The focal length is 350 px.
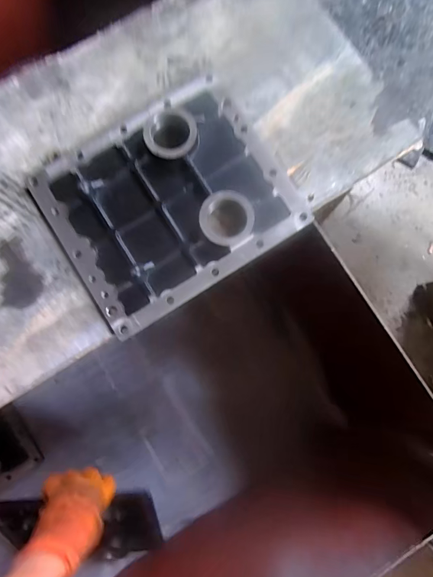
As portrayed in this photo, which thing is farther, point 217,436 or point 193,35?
point 217,436

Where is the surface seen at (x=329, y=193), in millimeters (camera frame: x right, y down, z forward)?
(130, -109, 406)

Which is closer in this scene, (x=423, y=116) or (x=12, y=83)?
(x=12, y=83)

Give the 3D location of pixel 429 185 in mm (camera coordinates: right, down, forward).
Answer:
(711, -345, 1181)

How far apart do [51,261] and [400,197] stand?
115.6cm

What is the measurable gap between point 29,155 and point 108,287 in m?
0.18

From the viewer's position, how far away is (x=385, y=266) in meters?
1.14

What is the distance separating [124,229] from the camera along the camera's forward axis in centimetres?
38.6

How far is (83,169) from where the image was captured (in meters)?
0.39

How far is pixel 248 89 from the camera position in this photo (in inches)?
16.45

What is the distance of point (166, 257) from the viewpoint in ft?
1.25

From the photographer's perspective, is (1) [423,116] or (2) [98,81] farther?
(1) [423,116]

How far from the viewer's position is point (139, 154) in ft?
1.28

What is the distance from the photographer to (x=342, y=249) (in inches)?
44.26

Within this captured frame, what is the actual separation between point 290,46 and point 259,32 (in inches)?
1.65

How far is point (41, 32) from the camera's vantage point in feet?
2.46

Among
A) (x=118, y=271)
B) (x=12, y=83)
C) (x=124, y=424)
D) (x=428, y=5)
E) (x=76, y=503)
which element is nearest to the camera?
(x=118, y=271)

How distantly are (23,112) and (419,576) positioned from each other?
4.874 ft

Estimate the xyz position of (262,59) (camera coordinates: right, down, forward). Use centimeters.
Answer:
(5.5, -27.6, 42.5)

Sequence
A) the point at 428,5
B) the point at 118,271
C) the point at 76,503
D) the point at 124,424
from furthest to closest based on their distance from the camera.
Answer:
the point at 428,5 → the point at 124,424 → the point at 76,503 → the point at 118,271

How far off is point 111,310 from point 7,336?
0.12 meters

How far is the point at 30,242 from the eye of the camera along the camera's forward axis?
1.287ft

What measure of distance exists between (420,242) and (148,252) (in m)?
1.07
